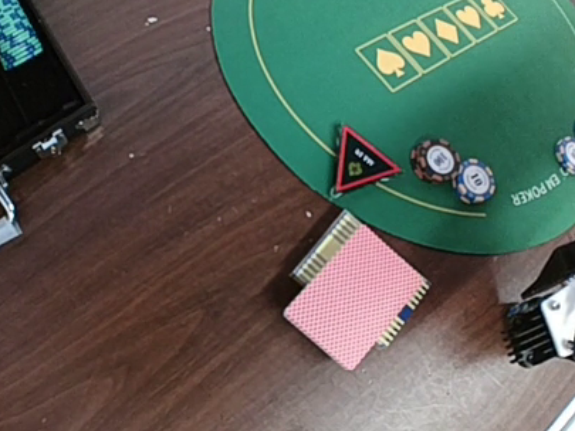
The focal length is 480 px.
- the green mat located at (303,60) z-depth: 42 centimetres.
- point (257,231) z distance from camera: 37 centimetres.
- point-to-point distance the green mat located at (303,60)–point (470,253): 23 centimetres.
